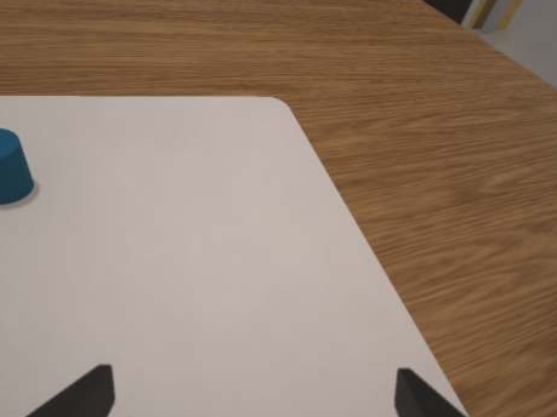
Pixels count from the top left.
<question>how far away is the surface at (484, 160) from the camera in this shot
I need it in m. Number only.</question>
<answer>0.272</answer>
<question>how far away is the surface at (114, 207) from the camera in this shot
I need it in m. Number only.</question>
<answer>0.179</answer>
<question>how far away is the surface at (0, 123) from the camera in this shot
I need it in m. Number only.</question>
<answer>0.203</answer>
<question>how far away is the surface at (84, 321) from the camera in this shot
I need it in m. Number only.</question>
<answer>0.140</answer>
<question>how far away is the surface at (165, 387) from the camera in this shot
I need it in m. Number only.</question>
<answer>0.130</answer>
